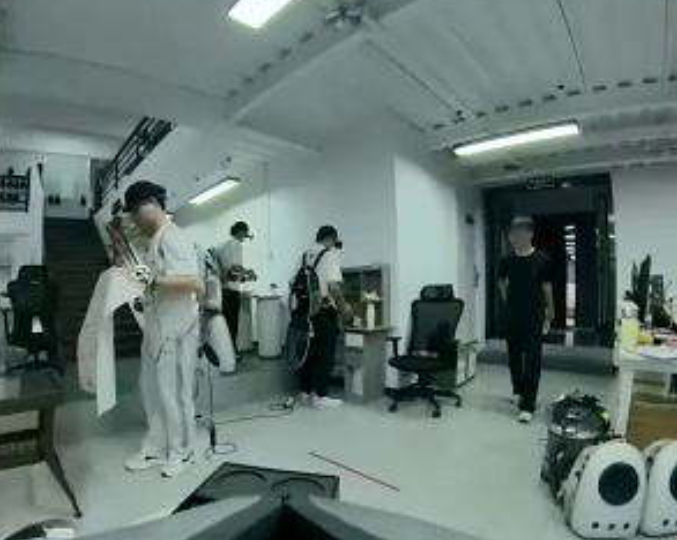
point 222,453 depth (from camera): 6.3 ft
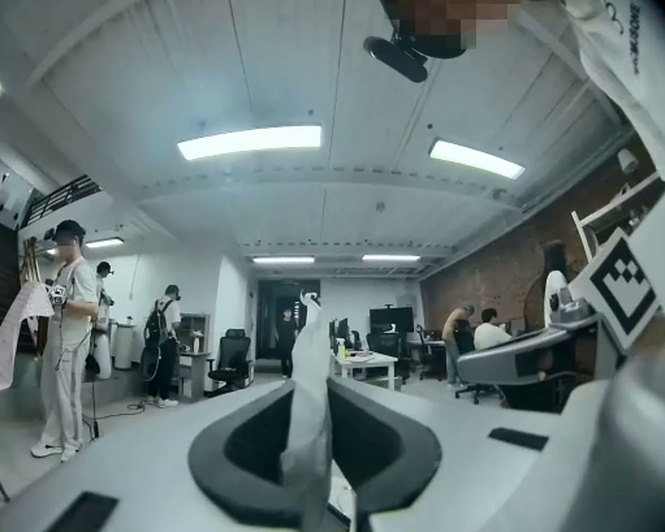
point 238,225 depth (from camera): 10.1 ft
